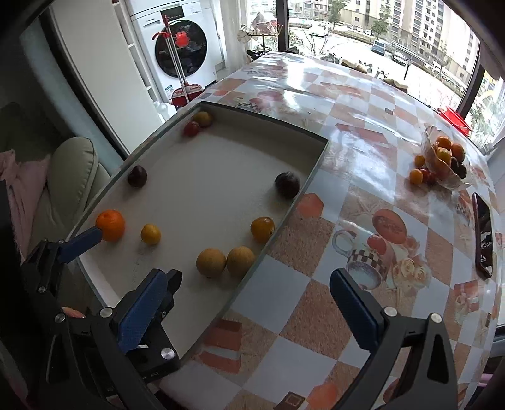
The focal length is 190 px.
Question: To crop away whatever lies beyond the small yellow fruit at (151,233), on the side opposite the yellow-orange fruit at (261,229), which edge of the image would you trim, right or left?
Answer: left

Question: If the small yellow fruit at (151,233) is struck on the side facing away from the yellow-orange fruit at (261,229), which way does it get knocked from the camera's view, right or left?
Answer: right

